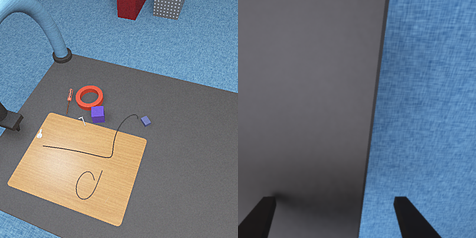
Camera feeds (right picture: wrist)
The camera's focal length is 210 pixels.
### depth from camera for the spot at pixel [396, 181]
101.6 centimeters.

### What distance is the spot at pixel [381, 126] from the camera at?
84.8 centimeters.

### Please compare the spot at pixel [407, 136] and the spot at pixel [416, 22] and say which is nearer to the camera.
The spot at pixel [416, 22].

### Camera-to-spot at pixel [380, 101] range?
79.3 centimeters.

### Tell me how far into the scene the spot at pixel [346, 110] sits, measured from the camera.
10.0 centimeters.

